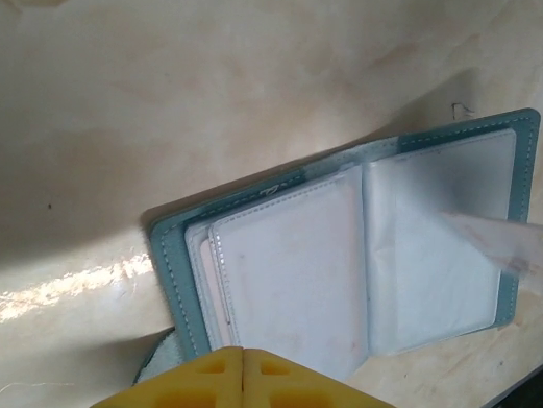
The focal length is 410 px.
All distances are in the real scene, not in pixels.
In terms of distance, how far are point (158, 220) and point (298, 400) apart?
2.75 inches

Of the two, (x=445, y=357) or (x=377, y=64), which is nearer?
(x=377, y=64)

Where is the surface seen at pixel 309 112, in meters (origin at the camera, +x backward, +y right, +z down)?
(-0.143, 0.013, -0.031)

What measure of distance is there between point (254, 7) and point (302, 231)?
7.2 cm

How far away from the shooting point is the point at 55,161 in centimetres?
10.4

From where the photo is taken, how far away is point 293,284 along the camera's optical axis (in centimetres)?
14.8

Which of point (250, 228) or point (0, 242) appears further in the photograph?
point (250, 228)

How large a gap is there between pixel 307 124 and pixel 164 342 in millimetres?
89

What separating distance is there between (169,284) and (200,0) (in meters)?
0.08

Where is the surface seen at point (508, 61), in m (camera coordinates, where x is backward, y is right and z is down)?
(-0.192, 0.105, -0.064)

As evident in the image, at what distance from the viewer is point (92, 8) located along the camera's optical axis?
99mm

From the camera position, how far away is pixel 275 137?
0.14 meters

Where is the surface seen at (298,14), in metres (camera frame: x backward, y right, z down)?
(-0.130, 0.008, -0.059)

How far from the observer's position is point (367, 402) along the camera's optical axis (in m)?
0.07

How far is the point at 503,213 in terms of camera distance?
177 mm

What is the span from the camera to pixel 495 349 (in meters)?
0.28

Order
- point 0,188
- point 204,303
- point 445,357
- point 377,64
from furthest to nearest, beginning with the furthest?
point 445,357, point 377,64, point 204,303, point 0,188

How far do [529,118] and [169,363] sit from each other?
0.535ft

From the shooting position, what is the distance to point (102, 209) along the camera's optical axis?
0.11m

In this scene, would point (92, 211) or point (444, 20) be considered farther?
point (444, 20)

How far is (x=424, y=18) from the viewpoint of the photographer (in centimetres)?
15.8

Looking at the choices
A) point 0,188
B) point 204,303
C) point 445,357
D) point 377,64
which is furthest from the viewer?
point 445,357

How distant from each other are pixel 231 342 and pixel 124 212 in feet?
0.20
